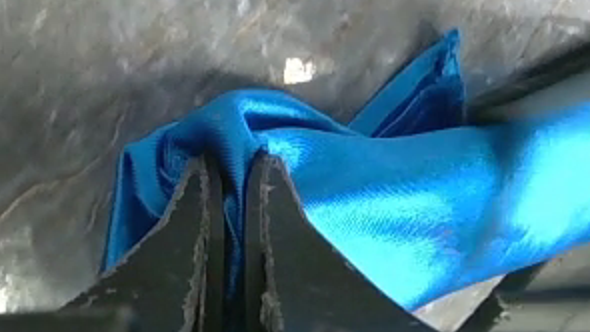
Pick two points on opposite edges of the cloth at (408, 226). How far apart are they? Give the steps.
Actual size ~ 5.3 cm
Edges: (374, 97), (429, 301)
Apparent size = sqrt((429 - 374)**2 + (301 - 97)**2) = 211 px
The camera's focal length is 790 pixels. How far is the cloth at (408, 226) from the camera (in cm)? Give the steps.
Distance from the camera = focal length * actual size / apparent size = 790 * 5.3 / 211 = 19.8 cm
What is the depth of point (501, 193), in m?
0.201
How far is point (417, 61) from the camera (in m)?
0.214
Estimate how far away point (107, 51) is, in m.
0.136
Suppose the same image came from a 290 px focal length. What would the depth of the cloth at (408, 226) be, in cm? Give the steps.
Distance from the camera = focal length * actual size / apparent size = 290 * 5.3 / 211 = 7.3 cm
